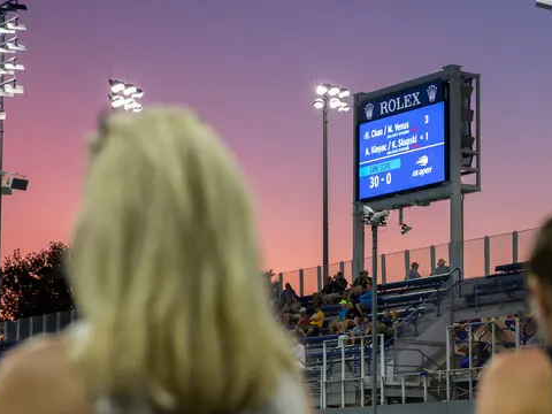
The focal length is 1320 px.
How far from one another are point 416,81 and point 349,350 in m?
9.91

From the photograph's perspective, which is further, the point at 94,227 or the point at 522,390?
the point at 522,390

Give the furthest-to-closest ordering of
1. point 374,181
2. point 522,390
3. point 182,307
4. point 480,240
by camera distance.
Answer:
point 374,181
point 480,240
point 522,390
point 182,307

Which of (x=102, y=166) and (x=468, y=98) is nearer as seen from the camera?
(x=102, y=166)

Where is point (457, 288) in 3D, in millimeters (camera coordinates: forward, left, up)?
(30533, -4176, -1869)

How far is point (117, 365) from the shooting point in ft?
6.06

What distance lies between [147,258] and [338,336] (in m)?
27.7

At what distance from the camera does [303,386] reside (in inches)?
85.7

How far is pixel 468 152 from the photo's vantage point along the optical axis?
3417cm

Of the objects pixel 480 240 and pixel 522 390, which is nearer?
pixel 522 390

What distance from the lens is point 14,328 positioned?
147 ft

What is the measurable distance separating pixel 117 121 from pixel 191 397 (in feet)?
1.47

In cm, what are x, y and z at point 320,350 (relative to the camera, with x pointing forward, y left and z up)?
(3009, -101, -325)

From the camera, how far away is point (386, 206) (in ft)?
122

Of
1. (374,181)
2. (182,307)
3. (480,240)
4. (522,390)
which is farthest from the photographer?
(374,181)

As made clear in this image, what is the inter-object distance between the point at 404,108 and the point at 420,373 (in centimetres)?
1224

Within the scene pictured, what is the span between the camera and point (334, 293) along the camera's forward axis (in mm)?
35370

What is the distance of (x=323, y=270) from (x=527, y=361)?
3623 cm

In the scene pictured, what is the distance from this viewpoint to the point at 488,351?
25.2m

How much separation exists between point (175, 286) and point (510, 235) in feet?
96.7

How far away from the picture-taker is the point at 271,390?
200 cm

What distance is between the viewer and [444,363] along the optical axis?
27.5 meters

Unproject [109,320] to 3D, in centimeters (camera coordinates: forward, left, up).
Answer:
(187, 23, -16)
